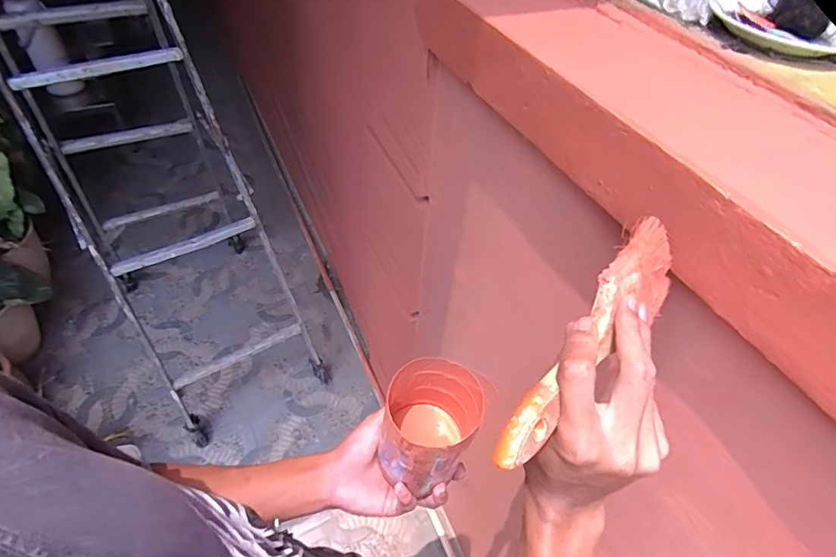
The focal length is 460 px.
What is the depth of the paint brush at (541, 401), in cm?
28.4
